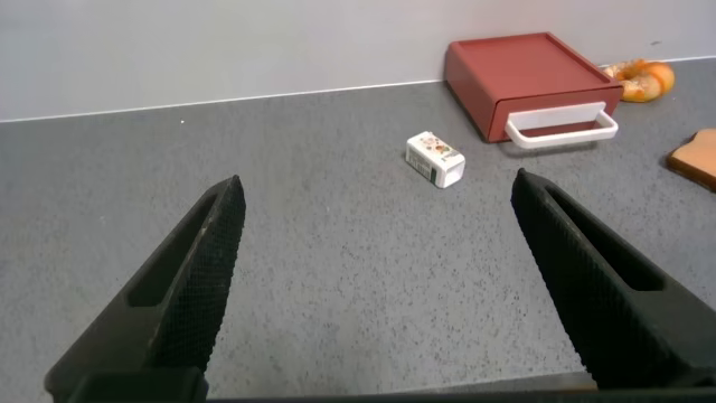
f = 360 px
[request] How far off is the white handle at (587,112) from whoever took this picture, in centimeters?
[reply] Around 53.6 centimeters.
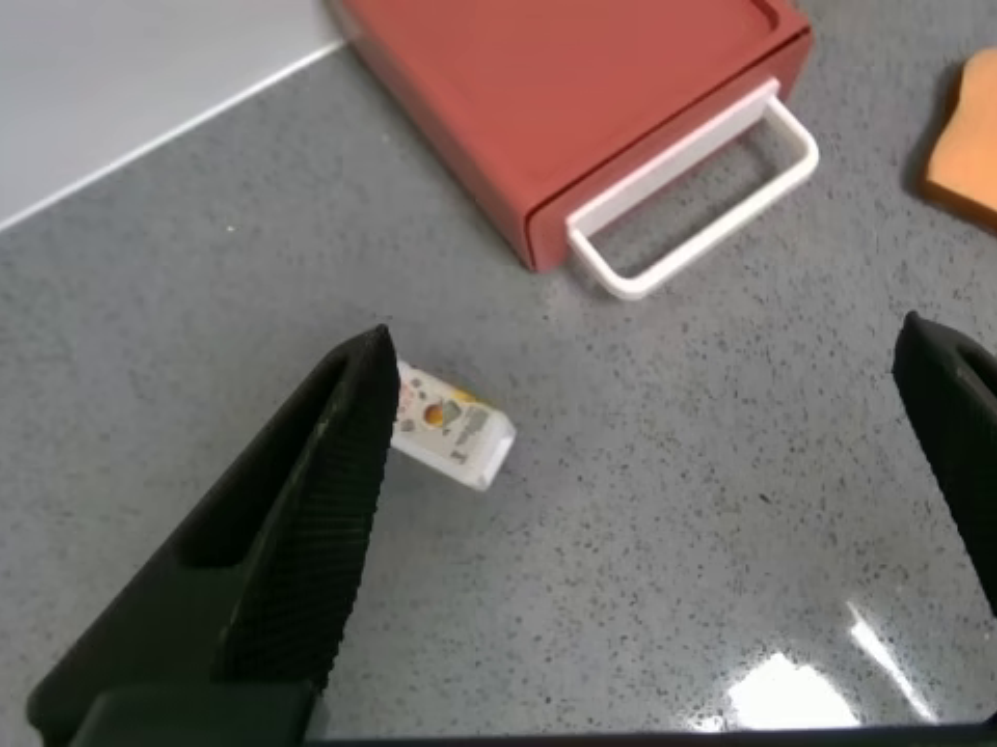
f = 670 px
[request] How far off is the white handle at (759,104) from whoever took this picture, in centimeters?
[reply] Around 38.3 centimeters.
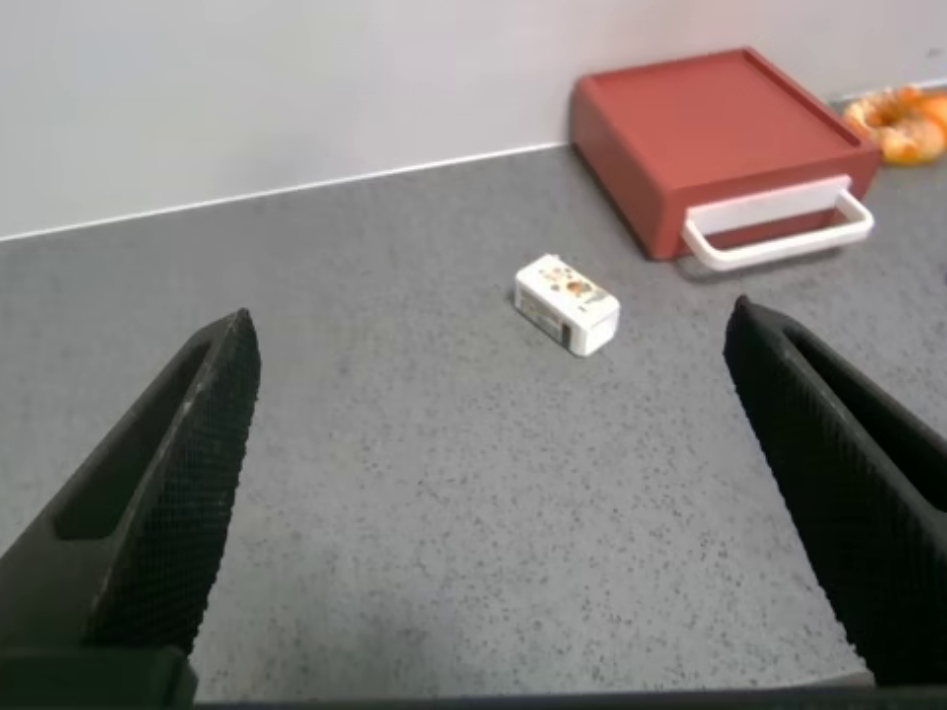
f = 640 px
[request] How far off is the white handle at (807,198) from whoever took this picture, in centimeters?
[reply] Around 54.0 centimeters.
